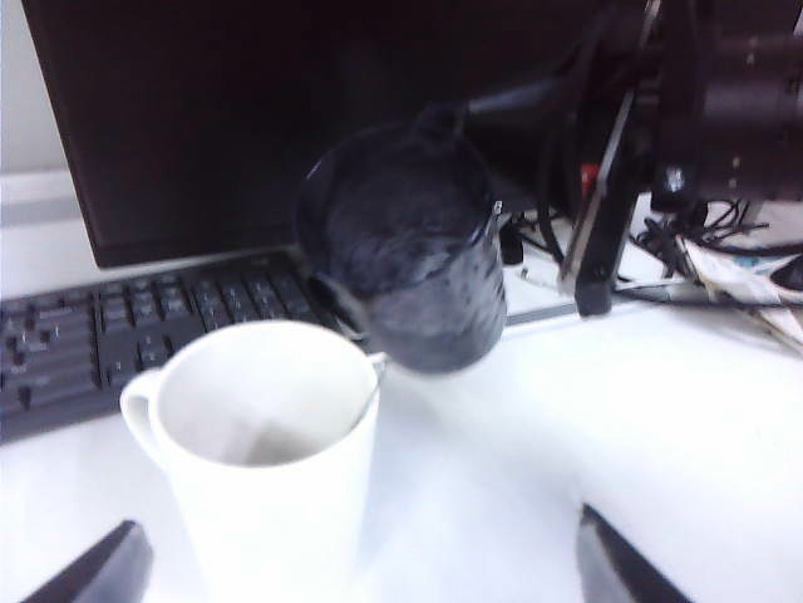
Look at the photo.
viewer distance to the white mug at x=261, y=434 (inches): 10.7
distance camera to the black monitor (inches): 12.6
